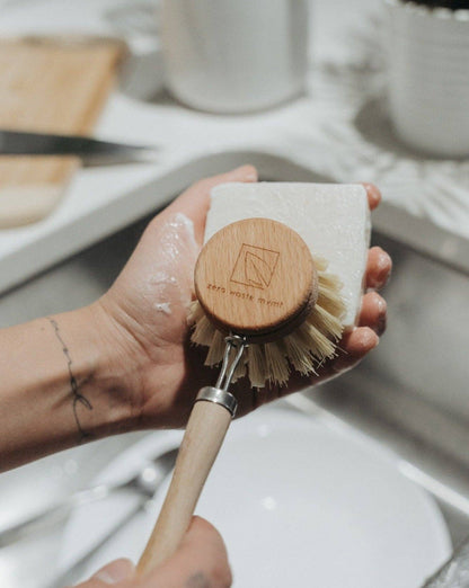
The wooden dish brush appears at a camera distance of 16.0 inches.
The distance from the camera to the spot at pixel (46,255) is 22.0 inches.
Looking at the spot at pixel (15,498) and the spot at pixel (324,297), the camera sits closer to the spot at pixel (324,297).
Straight-line distance, the wooden dish brush at (253,320) to the spot at pixel (324,297): 1.8 inches.
The estimated depth of the spot at pixel (173,413) from the camera is 19.4 inches.
